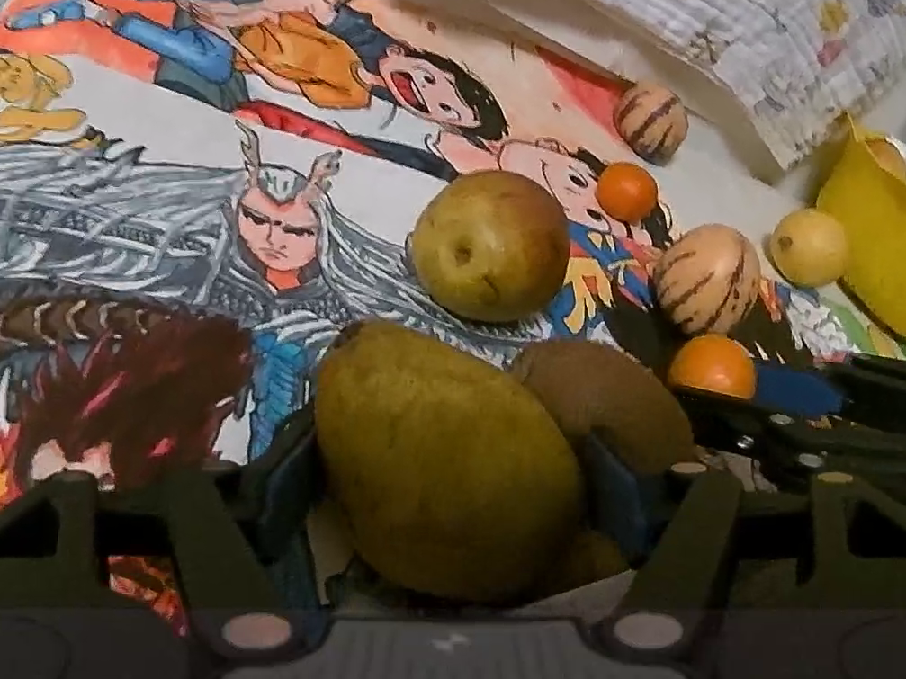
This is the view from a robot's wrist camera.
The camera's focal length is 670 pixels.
Is it wrong to say the yellow fruit at <808, 246> isn't to the left of the brown round fruit at <488, 246>?
1: no 2: yes
1
Is pulling the yellow fruit at <808, 246> to the left in the photo a way to move it away from the brown round fruit at <488, 246>?
1: no 2: yes
1
To focus on the brown round fruit at <488, 246> instead of the yellow fruit at <808, 246>, should a photographer set the lens nearer or farther?
1: nearer 2: farther
1
For the brown round fruit at <488, 246> and the yellow fruit at <808, 246> to be equally far from the camera by moving only the yellow fruit at <808, 246>, should the yellow fruit at <808, 246> go away from the camera or toward the camera?
1: away from the camera 2: toward the camera
2
